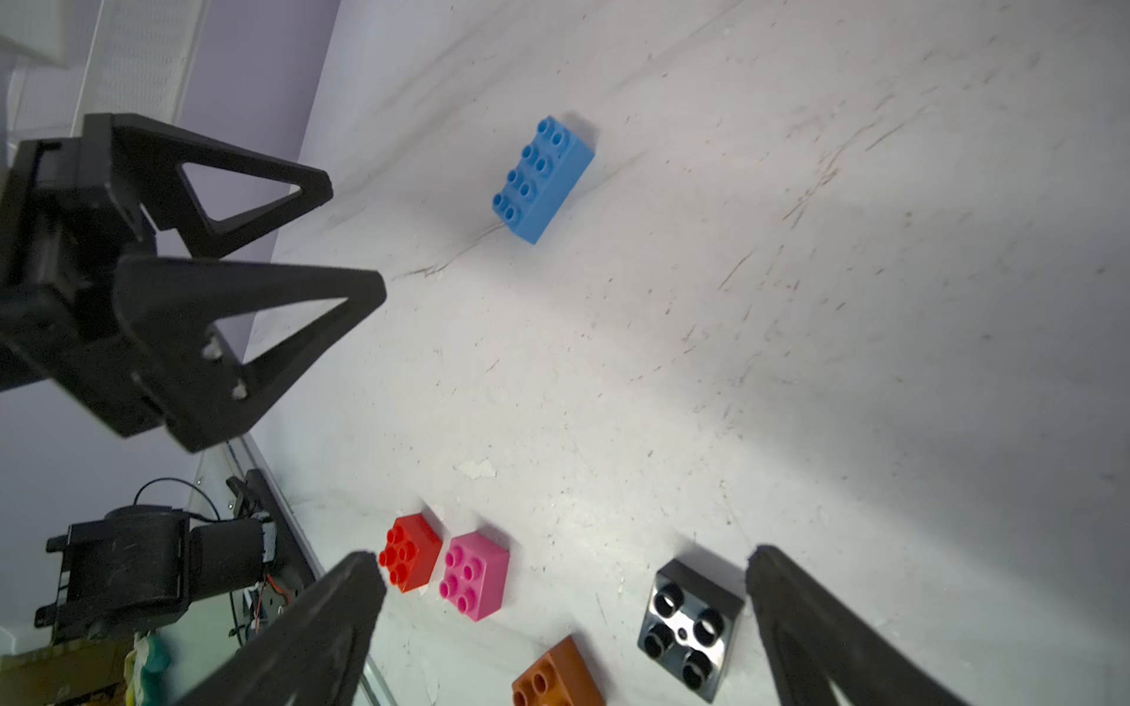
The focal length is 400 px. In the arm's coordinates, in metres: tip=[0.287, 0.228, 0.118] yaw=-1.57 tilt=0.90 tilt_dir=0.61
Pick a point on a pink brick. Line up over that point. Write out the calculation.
Pink brick: pixel (477, 562)
Where the gripper would land: (695, 514)
Offset right in the picture: about -0.118 m
Offset up in the picture: about -0.032 m
Picture right, in the arm's axes = (cos(yaw), sin(yaw)) = (cos(-1.57), sin(-1.57)) = (0.001, -1.000)
Picture up, in the arm's axes = (-sin(yaw), cos(yaw)) = (1.000, 0.001)
Move = offset right * picture right + offset up * picture up = -0.118 * (0.001, -1.000) + (-0.032) * (1.000, 0.001) = (-0.032, 0.118) m
Goal = tip + move = (0.287, 0.228) + (-0.032, 0.118) = (0.255, 0.346) m
Distance to move = sqrt((-0.032)^2 + 0.118^2) = 0.122 m
Lined up before moving (within 0.02 m)? 0.122 >= 0.02, so no
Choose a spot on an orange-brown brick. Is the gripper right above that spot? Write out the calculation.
Orange-brown brick: pixel (555, 682)
Where the gripper would land: (695, 514)
Offset right in the picture: about -0.065 m
Offset up in the picture: about -0.073 m
Picture right, in the arm's axes = (cos(yaw), sin(yaw)) = (cos(-1.57), sin(-1.57)) = (0.001, -1.000)
Picture up, in the arm's axes = (-sin(yaw), cos(yaw)) = (1.000, 0.001)
Move = offset right * picture right + offset up * picture up = -0.065 * (0.001, -1.000) + (-0.073) * (1.000, 0.001) = (-0.073, 0.065) m
Goal = tip + move = (0.287, 0.228) + (-0.073, 0.065) = (0.214, 0.293) m
Distance to move = sqrt((-0.073)^2 + 0.065^2) = 0.098 m
Lined up (within 0.02 m)? 0.098 >= 0.02, so no
